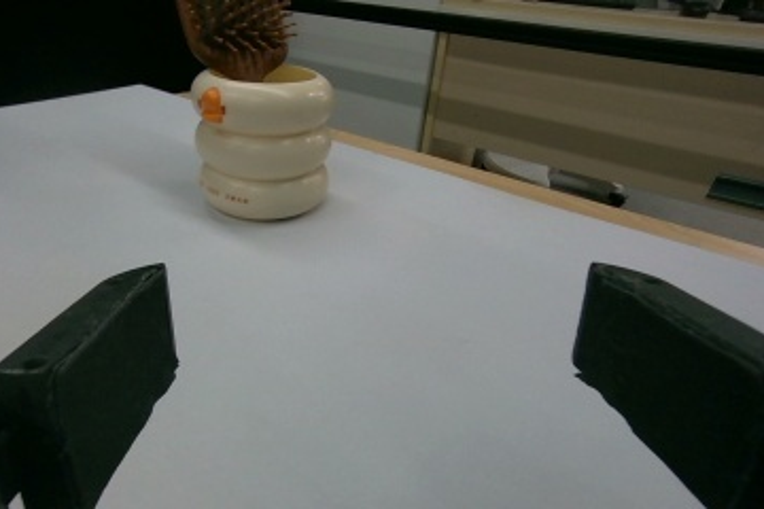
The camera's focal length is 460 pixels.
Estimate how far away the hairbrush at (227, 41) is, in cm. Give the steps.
Physical size ≈ 7.0 cm
Opposite edges: (187, 41), (285, 41)
Apparent size = 285 − 187 = 98 px
Depth = focal length × physical size / apparent size = 460 × 7.0 / 98 = 32.9 cm
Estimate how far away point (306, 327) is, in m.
0.250
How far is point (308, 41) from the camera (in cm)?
165.2
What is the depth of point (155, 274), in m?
0.087
